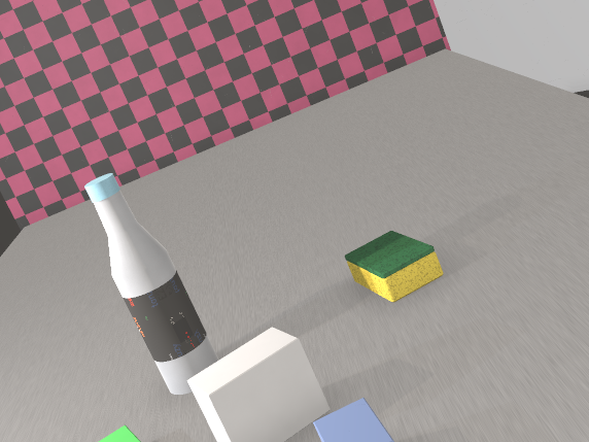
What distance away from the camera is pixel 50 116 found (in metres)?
2.04

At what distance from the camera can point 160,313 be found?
84.1 cm

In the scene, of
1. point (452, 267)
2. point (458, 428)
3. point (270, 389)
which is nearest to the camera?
point (458, 428)

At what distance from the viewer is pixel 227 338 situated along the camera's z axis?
0.96 meters

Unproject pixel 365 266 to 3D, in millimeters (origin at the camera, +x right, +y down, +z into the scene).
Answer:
(74, 47, 901)

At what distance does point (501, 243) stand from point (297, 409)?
31.7 centimetres

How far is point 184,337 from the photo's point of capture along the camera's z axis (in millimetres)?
853

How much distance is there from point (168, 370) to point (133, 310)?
7.1cm

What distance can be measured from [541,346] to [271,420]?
0.738ft

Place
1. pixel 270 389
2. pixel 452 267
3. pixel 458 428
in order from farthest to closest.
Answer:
pixel 452 267, pixel 270 389, pixel 458 428

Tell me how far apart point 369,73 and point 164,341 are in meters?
1.35

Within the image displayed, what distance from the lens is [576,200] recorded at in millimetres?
932

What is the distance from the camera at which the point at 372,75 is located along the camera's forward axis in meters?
2.07

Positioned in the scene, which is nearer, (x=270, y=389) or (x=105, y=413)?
(x=270, y=389)

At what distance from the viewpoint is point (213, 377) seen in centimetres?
70.0

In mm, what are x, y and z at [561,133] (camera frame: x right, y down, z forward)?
(356, -117, 1155)

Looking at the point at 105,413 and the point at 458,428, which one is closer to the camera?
the point at 458,428

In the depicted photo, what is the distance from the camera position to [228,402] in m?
0.68

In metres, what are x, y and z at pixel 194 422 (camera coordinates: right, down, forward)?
(-0.094, 0.189, 0.803)

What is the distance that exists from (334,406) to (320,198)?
62.0 cm

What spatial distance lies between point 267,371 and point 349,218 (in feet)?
1.65

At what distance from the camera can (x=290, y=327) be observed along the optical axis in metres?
0.92

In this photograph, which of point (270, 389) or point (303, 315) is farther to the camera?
point (303, 315)
